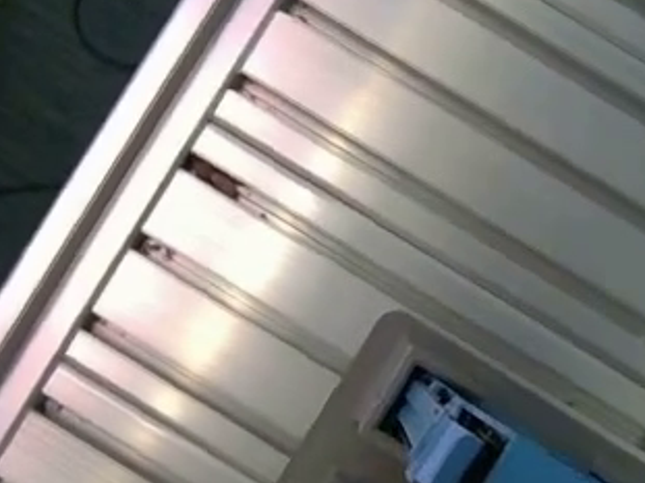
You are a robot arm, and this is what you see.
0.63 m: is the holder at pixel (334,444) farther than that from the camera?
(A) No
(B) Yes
A
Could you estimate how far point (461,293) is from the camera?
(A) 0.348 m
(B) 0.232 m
A
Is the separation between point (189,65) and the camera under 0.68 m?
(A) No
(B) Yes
B
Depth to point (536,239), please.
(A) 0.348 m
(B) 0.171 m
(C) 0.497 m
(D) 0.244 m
A
